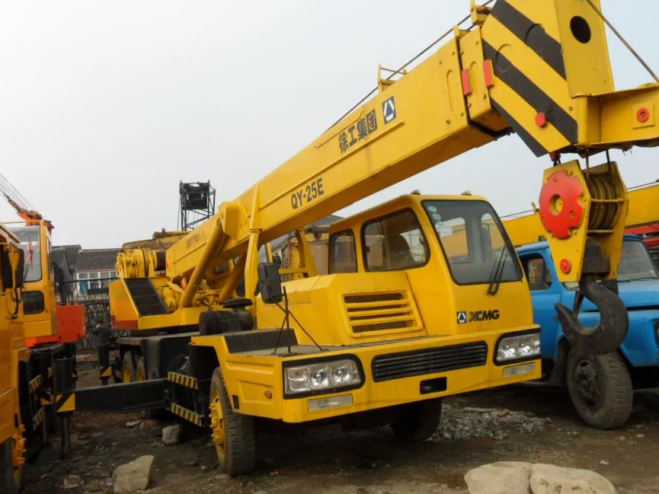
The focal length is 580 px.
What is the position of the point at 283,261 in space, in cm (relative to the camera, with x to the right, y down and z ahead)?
(-56, 18, 709)

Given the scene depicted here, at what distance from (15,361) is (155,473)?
1.57 m

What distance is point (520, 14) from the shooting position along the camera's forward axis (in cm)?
351

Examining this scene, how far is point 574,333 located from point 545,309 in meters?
3.26

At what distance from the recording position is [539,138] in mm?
3440

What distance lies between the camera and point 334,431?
246 inches

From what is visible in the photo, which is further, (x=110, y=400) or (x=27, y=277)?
(x=27, y=277)

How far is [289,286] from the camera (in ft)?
16.9

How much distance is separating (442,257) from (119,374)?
22.9ft

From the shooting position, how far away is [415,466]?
4.76 metres

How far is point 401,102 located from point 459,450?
10.2ft

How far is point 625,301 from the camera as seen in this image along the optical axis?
5695 mm

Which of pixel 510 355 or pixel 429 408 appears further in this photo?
pixel 429 408

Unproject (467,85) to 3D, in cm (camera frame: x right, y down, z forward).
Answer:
(91, -107, 381)

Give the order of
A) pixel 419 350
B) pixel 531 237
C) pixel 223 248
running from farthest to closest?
pixel 531 237
pixel 223 248
pixel 419 350

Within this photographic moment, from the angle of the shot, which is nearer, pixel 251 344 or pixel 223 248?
pixel 251 344

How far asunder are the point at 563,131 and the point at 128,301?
7101mm

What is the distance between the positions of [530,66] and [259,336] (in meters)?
2.82

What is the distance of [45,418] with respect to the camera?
6403 millimetres

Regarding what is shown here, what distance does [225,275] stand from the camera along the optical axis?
807 centimetres

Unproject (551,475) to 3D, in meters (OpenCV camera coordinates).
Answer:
(1.23, 1.27, 3.16)

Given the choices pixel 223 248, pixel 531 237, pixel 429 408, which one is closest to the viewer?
pixel 429 408

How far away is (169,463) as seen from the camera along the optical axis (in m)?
5.60
